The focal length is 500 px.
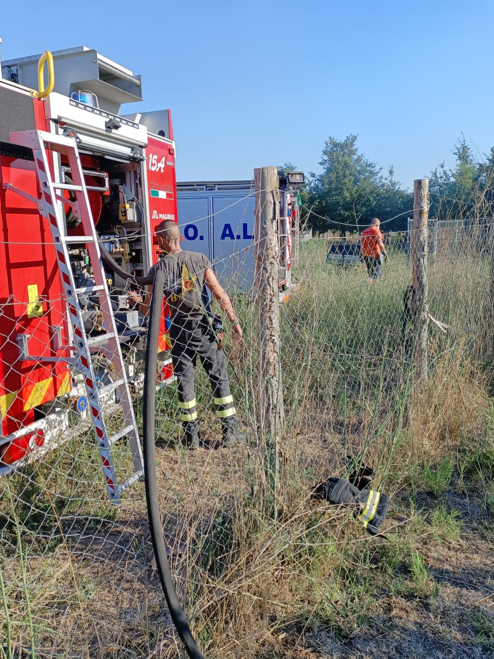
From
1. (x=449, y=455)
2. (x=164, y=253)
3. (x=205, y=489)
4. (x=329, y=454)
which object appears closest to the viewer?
(x=205, y=489)

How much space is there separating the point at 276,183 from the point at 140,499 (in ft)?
7.28

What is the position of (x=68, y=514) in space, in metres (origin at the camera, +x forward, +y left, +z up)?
(3.39, 1.20, -1.25)

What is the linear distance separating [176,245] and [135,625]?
2990mm

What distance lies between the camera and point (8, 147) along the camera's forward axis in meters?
3.37

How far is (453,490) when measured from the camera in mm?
3606

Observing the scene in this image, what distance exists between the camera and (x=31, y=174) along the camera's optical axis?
3543mm

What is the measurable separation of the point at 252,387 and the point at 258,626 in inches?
43.3

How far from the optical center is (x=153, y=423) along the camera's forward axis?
173 centimetres

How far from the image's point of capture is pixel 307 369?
280 cm

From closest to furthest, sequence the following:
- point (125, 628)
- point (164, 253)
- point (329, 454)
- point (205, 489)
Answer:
1. point (125, 628)
2. point (205, 489)
3. point (329, 454)
4. point (164, 253)

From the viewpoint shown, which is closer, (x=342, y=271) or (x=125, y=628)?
(x=125, y=628)

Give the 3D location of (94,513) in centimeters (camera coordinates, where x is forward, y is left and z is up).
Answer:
(334, 101, -122)

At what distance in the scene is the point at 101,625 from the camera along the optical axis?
232 centimetres

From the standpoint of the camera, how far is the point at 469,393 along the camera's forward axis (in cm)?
459

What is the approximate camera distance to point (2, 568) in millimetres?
2871

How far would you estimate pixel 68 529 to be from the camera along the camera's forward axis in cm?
320

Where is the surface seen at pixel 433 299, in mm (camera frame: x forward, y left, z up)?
(5020, -1857, 300)

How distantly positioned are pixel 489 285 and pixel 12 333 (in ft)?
15.9

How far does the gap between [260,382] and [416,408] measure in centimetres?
201

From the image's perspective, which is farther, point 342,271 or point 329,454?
point 342,271

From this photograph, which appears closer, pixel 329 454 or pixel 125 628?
pixel 125 628

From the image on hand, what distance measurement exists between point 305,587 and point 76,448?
7.39ft
